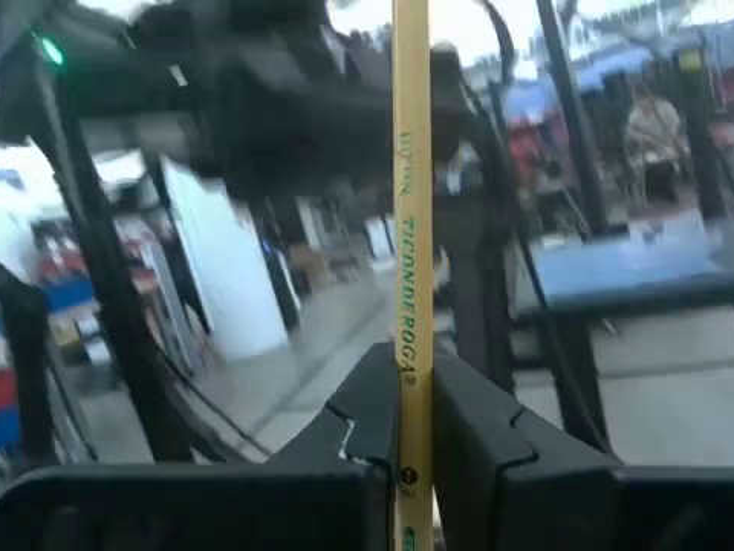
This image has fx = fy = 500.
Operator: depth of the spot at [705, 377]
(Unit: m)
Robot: 2.427
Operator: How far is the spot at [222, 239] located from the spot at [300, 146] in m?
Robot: 4.381
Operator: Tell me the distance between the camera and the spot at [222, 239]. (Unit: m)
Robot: 4.368
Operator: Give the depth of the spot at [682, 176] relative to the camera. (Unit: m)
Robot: 1.167
